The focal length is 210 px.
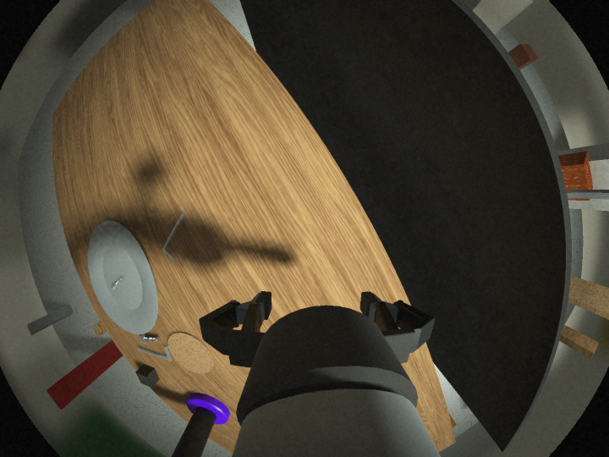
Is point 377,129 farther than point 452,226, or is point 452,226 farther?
point 377,129

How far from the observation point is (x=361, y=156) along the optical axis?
0.461 m

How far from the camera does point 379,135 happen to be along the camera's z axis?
32.7 centimetres

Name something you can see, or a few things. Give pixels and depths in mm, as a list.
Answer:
- bolt [145,338]: 252 mm
- hex key [171,235]: 244 mm
- plate [129,265]: 249 mm
- coaster [190,352]: 261 mm
- block [147,375]: 246 mm

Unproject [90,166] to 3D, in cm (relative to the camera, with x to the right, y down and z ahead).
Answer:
(-41.6, -12.1, 23.7)

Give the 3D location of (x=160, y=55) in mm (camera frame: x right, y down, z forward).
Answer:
(-264, -317, 219)

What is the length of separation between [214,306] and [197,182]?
0.170 meters

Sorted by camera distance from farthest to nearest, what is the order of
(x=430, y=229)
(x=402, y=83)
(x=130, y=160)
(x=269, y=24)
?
(x=269, y=24) > (x=430, y=229) > (x=130, y=160) > (x=402, y=83)

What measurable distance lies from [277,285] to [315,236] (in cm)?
7.8

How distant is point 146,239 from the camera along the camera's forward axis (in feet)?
0.817

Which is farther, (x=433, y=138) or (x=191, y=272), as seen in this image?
(x=191, y=272)

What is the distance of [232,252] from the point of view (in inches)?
9.84

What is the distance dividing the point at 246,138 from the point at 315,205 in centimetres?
12.1

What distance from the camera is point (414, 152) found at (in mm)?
262

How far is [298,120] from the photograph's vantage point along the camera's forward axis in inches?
9.25

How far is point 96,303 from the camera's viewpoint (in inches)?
10.34

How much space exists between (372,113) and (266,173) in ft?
0.698

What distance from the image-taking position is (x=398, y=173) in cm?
34.2
